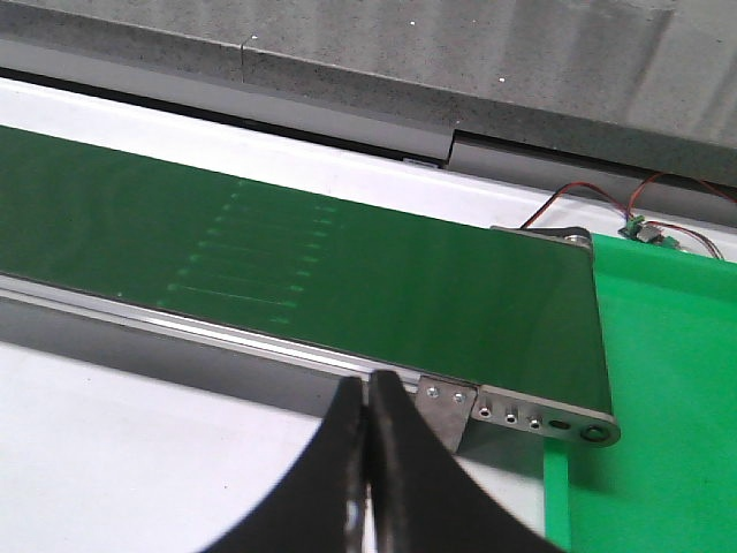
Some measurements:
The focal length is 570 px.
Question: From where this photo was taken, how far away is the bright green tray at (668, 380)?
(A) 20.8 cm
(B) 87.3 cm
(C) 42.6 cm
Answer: C

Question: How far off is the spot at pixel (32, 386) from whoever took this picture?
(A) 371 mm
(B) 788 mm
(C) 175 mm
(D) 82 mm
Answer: A

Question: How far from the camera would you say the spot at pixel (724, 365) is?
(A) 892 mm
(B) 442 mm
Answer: B

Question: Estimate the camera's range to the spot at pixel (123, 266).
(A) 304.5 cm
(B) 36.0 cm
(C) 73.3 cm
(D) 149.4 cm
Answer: B

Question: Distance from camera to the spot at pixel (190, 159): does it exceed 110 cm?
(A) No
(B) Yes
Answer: A

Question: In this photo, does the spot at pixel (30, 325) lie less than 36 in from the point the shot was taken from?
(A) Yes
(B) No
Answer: A

